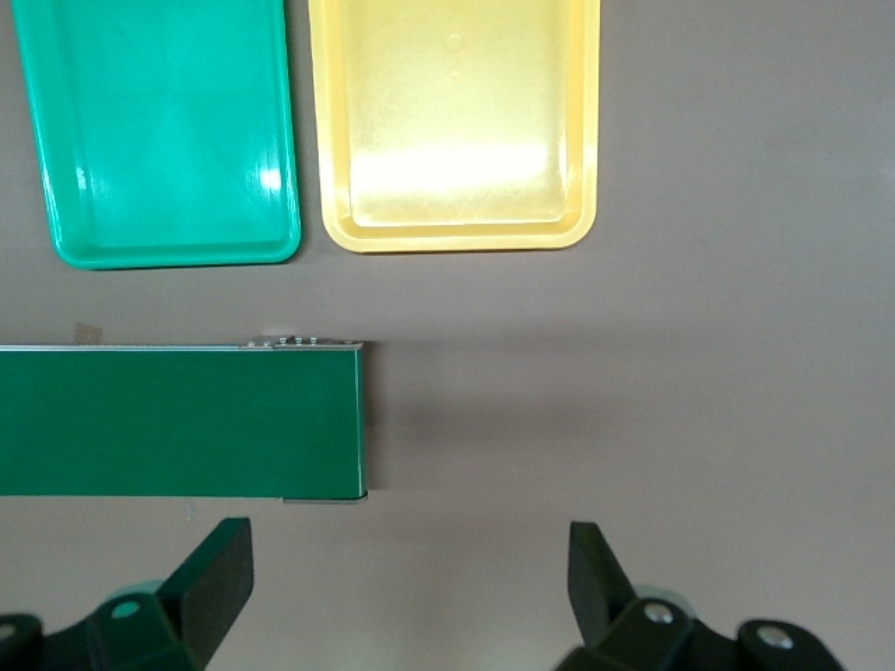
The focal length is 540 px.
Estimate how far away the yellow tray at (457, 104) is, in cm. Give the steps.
Actual size: about 26.2 cm
Edge pixels: (318, 126), (596, 126)
Size in pixels = 596 - 318 = 278 px
Depth = focal length * actual size / size in pixels = 540 * 26.2 / 278 = 50.9 cm
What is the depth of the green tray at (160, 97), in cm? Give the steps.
Actual size: about 24.9 cm
Edge pixels: (36, 135), (291, 126)
Size in pixels = sqrt((291 - 36)^2 + (135 - 126)^2) = 255 px
Depth = focal length * actual size / size in pixels = 540 * 24.9 / 255 = 52.7 cm
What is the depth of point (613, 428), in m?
0.58
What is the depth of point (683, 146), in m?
0.53
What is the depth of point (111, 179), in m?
0.55
